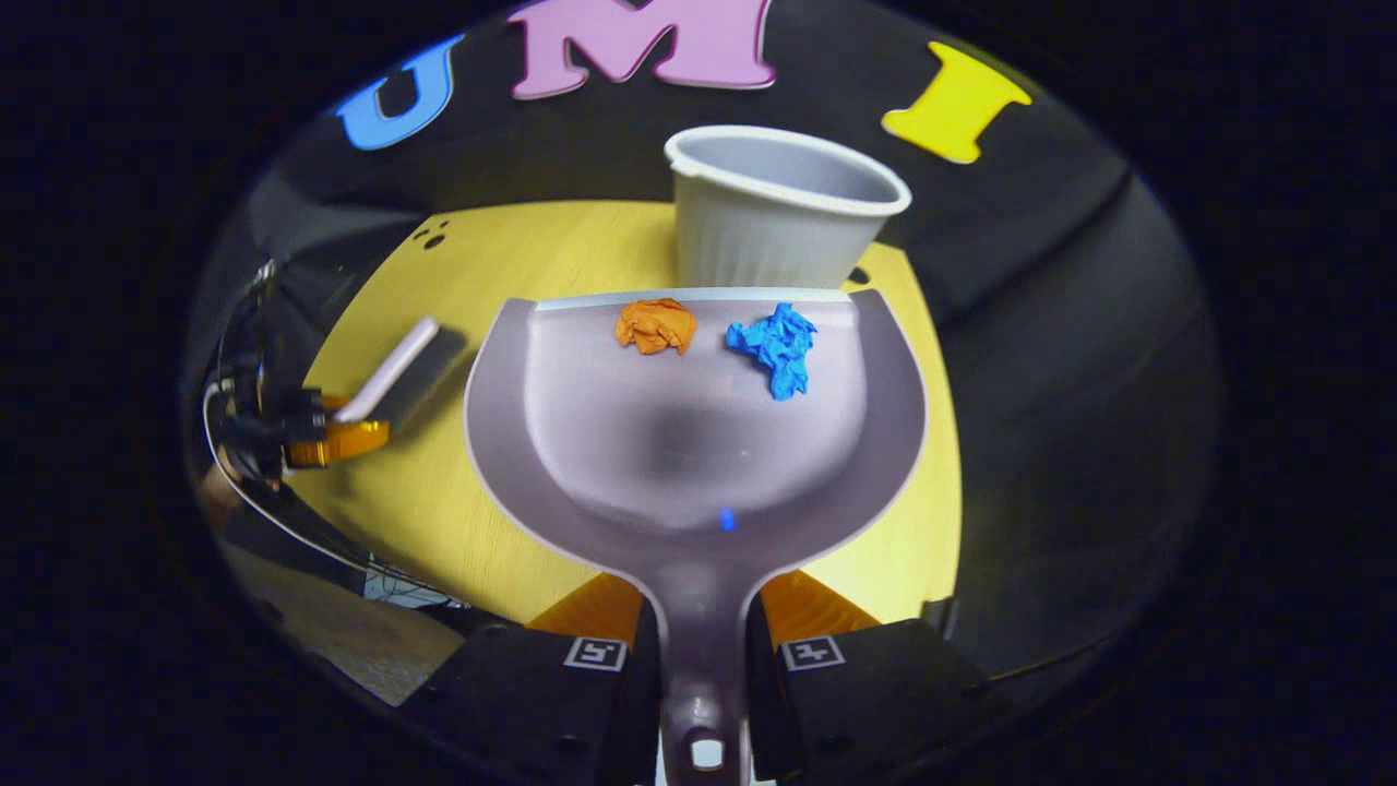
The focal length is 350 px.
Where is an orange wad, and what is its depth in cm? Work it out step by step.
Position in the image: (656, 326)
Endpoints: (616, 326), (696, 326)
Apparent span = 696 - 616 = 80 px
Physical span ≈ 4.5 cm
Distance from the camera = focal length * physical span / apparent span = 350 * 4.5 / 80 = 19.7 cm
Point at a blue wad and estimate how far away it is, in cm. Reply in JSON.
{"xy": [776, 346], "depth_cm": 17.4}
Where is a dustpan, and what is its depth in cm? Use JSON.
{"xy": [700, 436], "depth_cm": 17.3}
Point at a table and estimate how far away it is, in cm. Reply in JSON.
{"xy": [523, 262], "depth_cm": 47.4}
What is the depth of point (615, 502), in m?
0.159
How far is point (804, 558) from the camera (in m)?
0.112
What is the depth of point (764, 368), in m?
0.180
